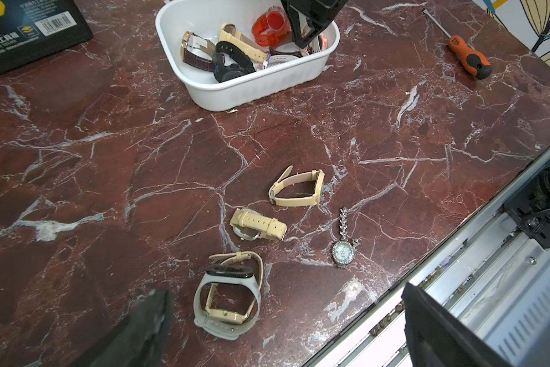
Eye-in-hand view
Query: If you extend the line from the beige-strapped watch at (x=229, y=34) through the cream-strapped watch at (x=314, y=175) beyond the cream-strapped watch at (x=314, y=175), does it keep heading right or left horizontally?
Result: right
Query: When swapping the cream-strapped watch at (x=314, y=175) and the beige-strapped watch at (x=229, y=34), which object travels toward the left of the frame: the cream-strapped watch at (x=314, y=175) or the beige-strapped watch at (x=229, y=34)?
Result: the cream-strapped watch
